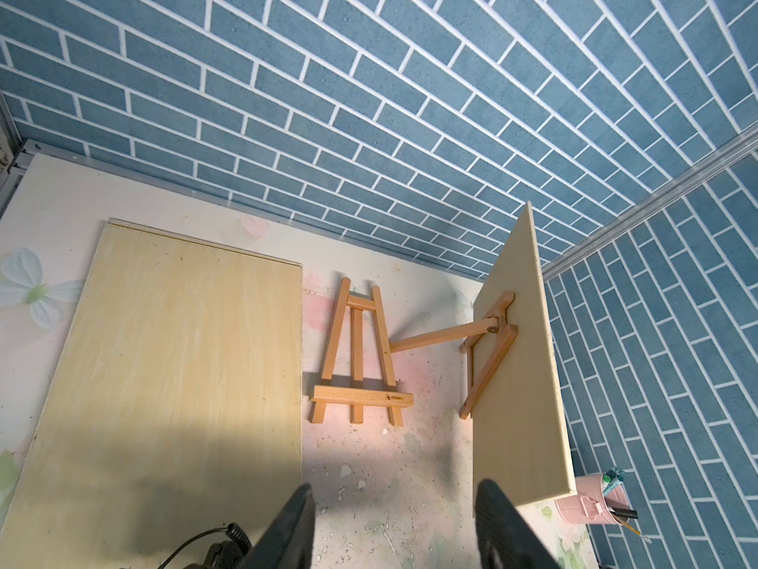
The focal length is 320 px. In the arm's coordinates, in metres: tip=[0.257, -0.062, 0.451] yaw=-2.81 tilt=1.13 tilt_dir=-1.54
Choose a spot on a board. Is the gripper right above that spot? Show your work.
Board: pixel (165, 453)
Going straight down, the gripper lands at: (213, 518)
Offset right in the image ≈ -0.075 m
Offset up in the image ≈ 0.066 m
Image right, in the arm's axes = (cos(yaw), sin(yaw)) = (cos(-2.81), sin(-2.81)) = (-0.946, -0.326)
Image up, in the arm's axes = (-sin(yaw), cos(yaw)) = (0.326, -0.946)
Move = offset right · image right + offset up · image up = -0.075 · (-0.946, -0.326) + 0.066 · (0.326, -0.946) = (0.092, -0.038) m
Goal = tip + move = (0.257, -0.062) + (0.092, -0.038) = (0.349, -0.100) m
Length of the move = √(0.092² + (-0.038)²) = 0.100 m
Lined up (within 0.02 m)? 0.100 ≥ 0.02, so no
